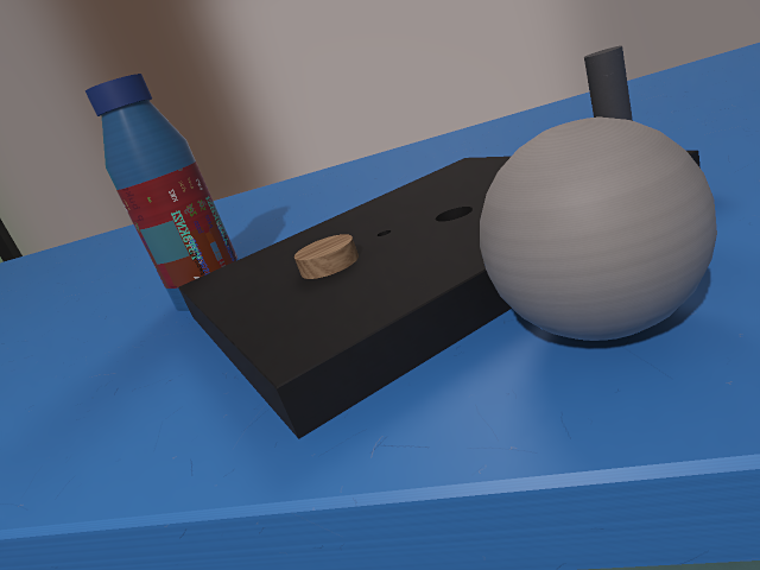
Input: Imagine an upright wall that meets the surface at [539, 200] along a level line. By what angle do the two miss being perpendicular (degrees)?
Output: About 50 degrees
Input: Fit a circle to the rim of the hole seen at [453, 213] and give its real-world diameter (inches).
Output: About 0.7 inches
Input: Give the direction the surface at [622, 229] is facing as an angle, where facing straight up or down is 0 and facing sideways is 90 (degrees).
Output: About 75 degrees
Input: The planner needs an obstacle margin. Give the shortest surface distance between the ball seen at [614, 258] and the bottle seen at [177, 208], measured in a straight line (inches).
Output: About 7.3 inches
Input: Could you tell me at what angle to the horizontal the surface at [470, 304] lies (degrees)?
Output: About 90 degrees
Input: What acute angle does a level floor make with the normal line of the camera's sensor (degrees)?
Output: About 21 degrees
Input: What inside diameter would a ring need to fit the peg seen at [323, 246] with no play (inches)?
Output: About 1.1 inches
